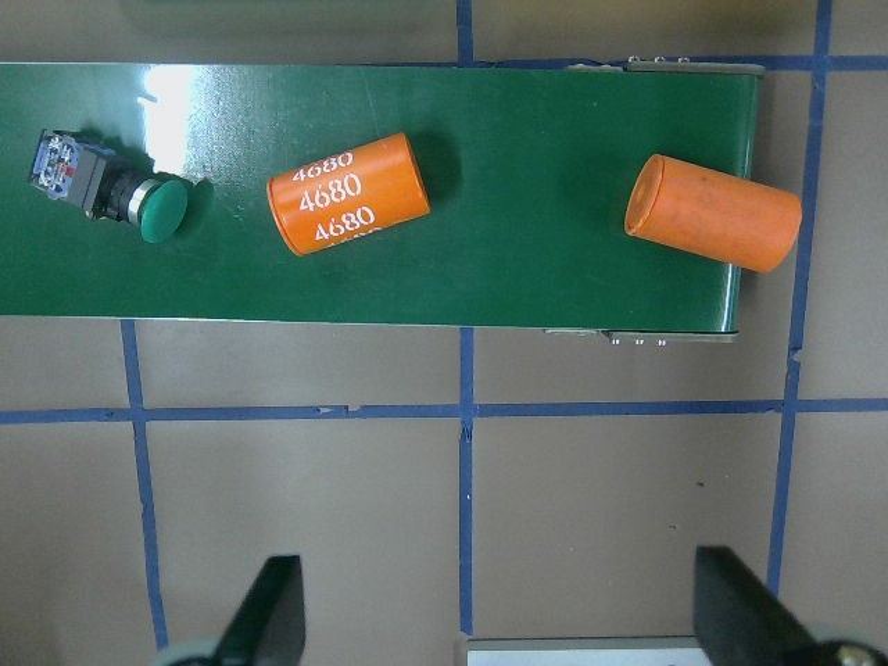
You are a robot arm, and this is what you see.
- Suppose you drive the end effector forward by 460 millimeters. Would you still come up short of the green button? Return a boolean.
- false
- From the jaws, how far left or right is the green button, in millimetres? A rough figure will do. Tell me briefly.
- From here, 176 millimeters to the left.
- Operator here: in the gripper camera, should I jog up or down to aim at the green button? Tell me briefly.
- The gripper should go up.
